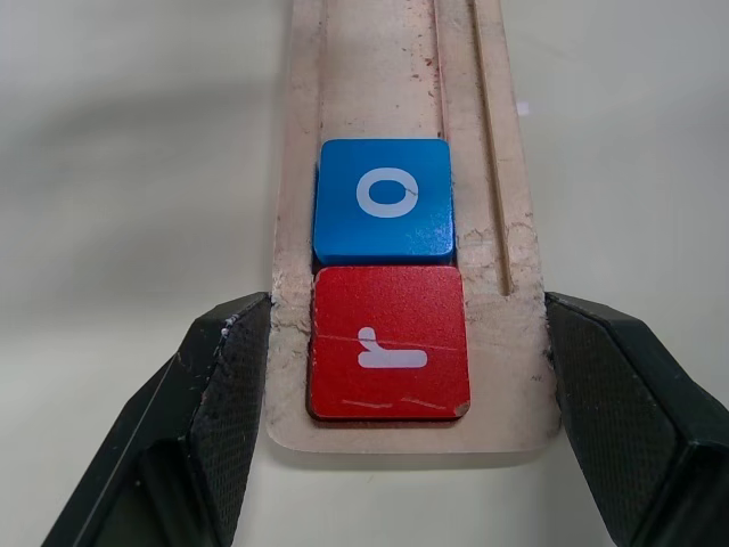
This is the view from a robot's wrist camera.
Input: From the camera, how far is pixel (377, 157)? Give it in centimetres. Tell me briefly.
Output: Looks like 10.2 centimeters.
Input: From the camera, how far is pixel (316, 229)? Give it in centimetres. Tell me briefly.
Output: Looks like 9.6 centimeters.
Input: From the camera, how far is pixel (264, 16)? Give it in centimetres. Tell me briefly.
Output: Looks like 13.4 centimeters.
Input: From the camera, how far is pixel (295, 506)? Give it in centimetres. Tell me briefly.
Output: Looks like 8.5 centimeters.
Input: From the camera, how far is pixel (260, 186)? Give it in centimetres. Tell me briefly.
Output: Looks like 11.3 centimeters.
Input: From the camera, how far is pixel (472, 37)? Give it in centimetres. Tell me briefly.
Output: Looks like 12.1 centimeters.
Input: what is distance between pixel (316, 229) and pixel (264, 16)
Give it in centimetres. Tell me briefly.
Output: Somewhere around 8.1 centimeters.
